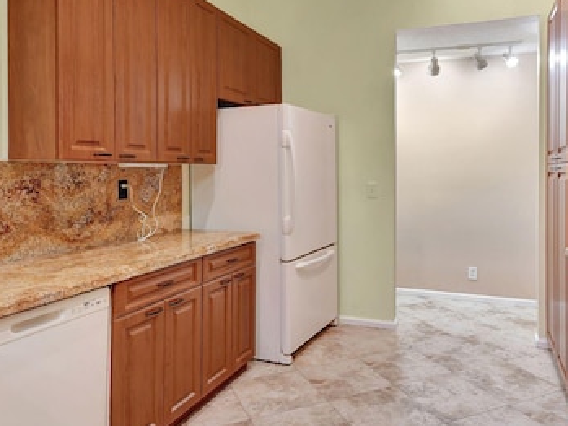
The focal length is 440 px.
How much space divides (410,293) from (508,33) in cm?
279

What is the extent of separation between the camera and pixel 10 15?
78.7 inches

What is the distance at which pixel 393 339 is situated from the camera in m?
3.61

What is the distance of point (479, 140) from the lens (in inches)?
171

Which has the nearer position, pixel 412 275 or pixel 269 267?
pixel 269 267

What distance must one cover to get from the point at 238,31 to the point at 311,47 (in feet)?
2.68

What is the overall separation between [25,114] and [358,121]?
2484mm

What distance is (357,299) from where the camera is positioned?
12.7 feet

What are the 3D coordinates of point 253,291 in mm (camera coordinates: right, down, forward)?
(-196, 530, 3152)

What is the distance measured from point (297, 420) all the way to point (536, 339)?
2.07 meters

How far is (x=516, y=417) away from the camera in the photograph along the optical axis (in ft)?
8.01

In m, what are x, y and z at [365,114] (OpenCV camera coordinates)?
(0.71, -0.86, 3.67)

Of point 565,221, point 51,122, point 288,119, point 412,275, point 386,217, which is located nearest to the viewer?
point 51,122

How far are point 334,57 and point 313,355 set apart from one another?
2440 mm

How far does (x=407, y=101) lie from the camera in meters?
4.62

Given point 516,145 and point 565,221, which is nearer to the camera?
point 565,221

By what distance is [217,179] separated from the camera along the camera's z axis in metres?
3.24

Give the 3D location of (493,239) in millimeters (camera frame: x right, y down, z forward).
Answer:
(2161, 262, 4380)

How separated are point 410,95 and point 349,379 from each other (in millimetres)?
3036

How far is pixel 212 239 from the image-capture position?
2784mm

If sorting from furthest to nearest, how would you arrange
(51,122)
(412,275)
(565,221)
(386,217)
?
(412,275) → (386,217) → (565,221) → (51,122)

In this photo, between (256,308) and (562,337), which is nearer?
(562,337)

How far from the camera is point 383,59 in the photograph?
3570 mm
